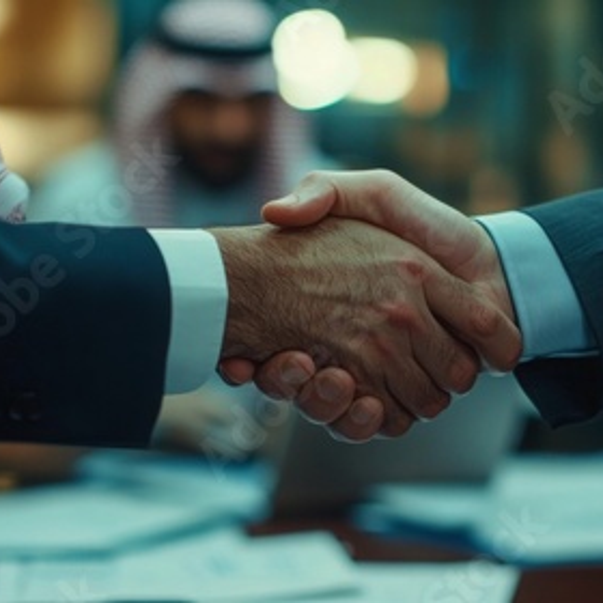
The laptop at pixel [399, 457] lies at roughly 183 cm from the camera.
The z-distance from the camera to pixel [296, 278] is 141 cm.
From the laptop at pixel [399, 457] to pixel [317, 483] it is 10 cm.
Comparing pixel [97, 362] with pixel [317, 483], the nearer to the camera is pixel [97, 362].
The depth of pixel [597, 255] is 139 cm.
